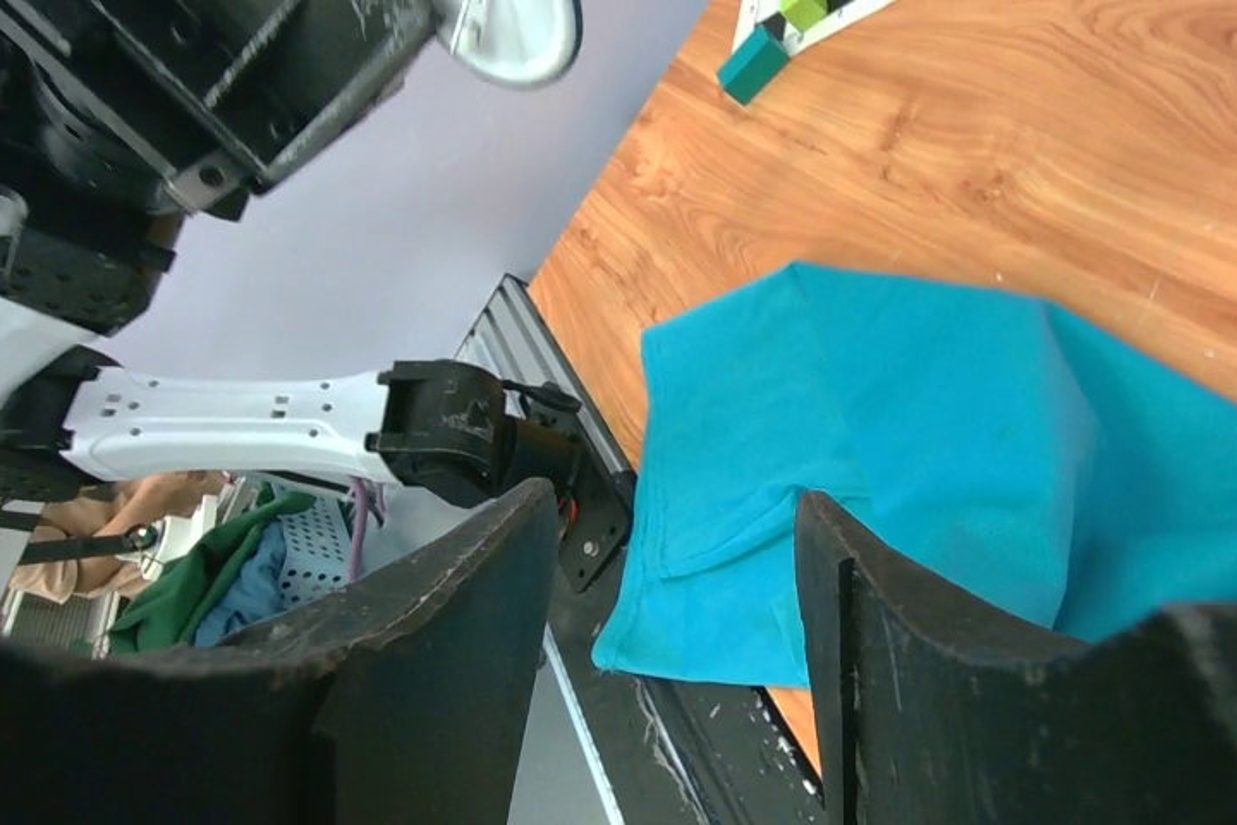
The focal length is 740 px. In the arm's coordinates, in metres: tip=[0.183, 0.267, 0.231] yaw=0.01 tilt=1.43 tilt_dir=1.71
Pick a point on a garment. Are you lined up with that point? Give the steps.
Garment: pixel (1040, 463)
Where the gripper would land if it went straight down: (1071, 645)
Gap right in the picture: about 0.023 m (measured in the arm's xy plane; from this camera angle, the point appears left of the landing spot)
Gap up in the picture: about 0.051 m
Picture right, in the arm's axes = (cos(yaw), sin(yaw)) = (cos(0.01), sin(0.01)) = (1.000, 0.010)
Picture up, in the arm's axes = (-sin(yaw), cos(yaw)) = (-0.010, 1.000)
Move = gap right * picture right + gap up * picture up = 0.023 * (1.000, 0.010) + 0.051 * (-0.010, 1.000) = (0.022, 0.051) m
Goal = tip + move = (0.183, 0.267) + (0.022, 0.051) = (0.205, 0.318) m
Length of the move = sqrt(0.022^2 + 0.051^2) = 0.056 m
Lined up (within 0.02 m)? 0.056 >= 0.02, so no
